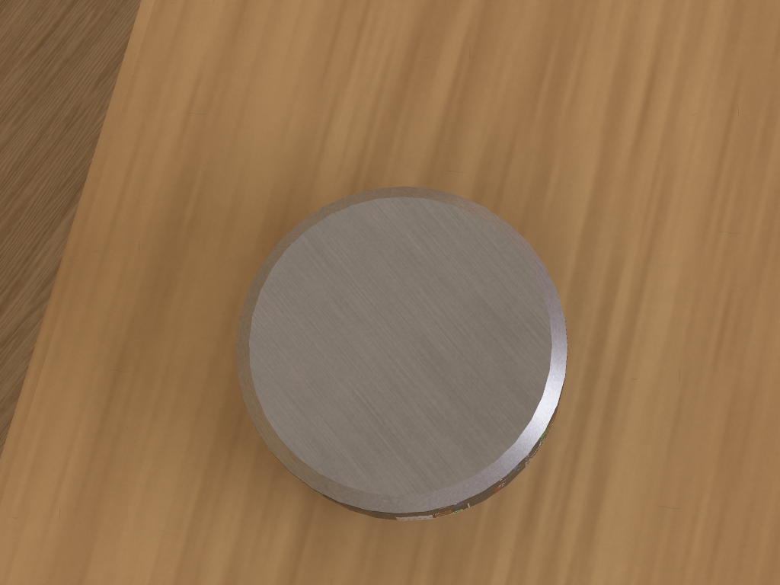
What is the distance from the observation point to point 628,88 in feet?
1.403

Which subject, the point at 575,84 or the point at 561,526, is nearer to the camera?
the point at 561,526

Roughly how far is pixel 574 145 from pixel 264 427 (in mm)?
121

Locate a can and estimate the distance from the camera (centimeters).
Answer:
[403, 353], 38.1 centimeters

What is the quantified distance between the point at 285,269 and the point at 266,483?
0.063 metres

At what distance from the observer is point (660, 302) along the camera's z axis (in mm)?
414

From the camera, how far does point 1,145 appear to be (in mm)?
2027

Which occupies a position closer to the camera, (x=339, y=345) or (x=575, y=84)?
(x=339, y=345)

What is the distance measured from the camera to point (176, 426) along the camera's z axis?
41.7 centimetres

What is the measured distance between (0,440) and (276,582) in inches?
63.27

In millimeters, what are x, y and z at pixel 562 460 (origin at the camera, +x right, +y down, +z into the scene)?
(47, 45, 406)

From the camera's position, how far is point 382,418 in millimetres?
377

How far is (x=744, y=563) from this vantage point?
1.302 feet

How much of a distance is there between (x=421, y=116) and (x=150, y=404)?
112 mm

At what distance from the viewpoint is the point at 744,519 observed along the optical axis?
399mm

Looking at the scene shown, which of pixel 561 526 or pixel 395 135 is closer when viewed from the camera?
pixel 561 526

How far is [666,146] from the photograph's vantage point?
423mm

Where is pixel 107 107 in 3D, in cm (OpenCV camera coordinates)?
(-38.1, -24.9, 202.6)
